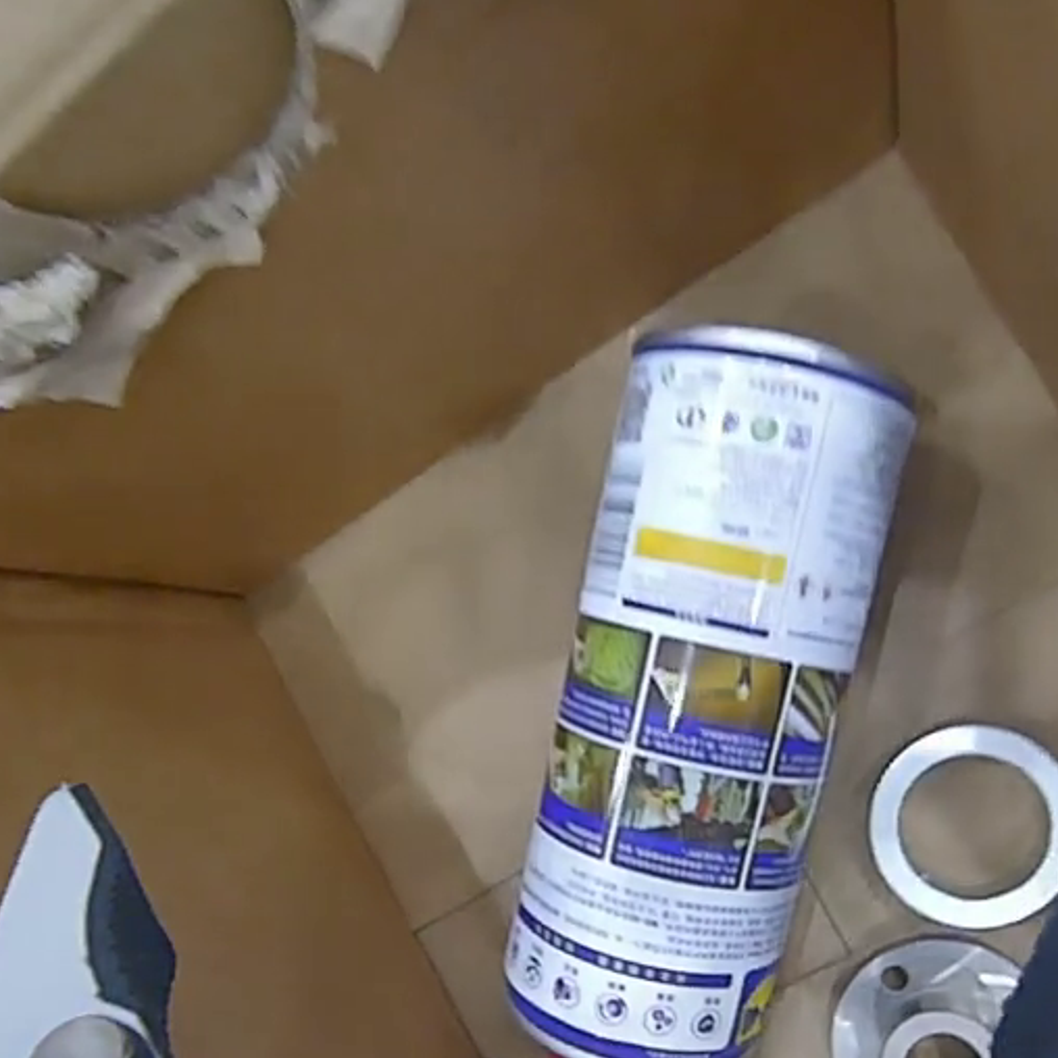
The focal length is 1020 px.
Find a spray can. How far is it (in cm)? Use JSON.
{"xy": [702, 711], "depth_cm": 21.2}
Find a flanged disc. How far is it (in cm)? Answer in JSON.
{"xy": [877, 1040], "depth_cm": 25.9}
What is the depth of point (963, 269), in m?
0.253
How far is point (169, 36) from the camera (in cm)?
13.0
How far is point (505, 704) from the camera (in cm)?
28.9
